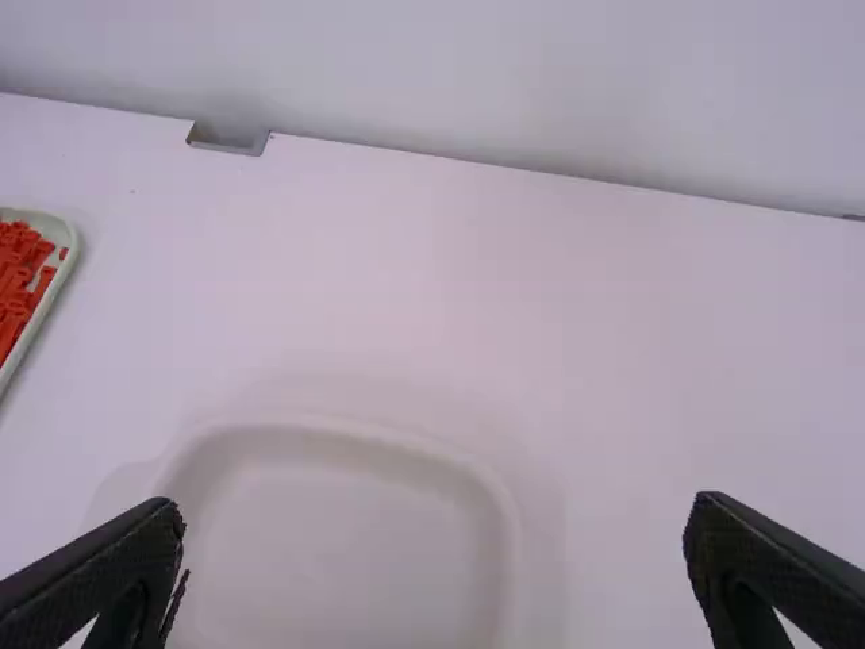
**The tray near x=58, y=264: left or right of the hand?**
Left.

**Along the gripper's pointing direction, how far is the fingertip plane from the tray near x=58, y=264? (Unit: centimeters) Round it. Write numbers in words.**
Twenty-eight centimetres.

